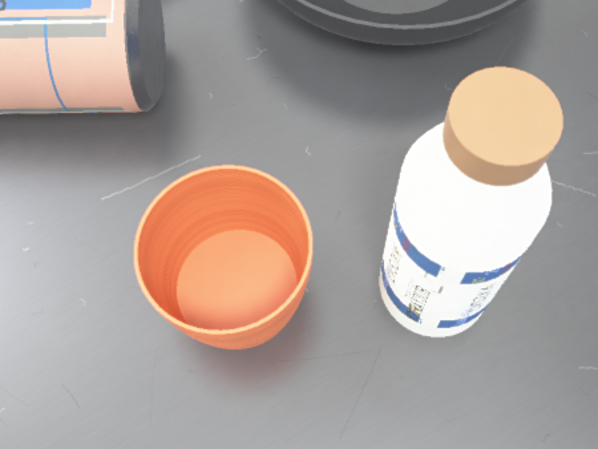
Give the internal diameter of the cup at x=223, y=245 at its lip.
about 64 mm
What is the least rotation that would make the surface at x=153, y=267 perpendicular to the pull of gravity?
about 84 degrees
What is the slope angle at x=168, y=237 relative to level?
about 83 degrees
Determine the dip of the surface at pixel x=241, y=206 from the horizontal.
about 82 degrees
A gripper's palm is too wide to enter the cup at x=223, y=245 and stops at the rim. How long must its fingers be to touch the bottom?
about 50 mm
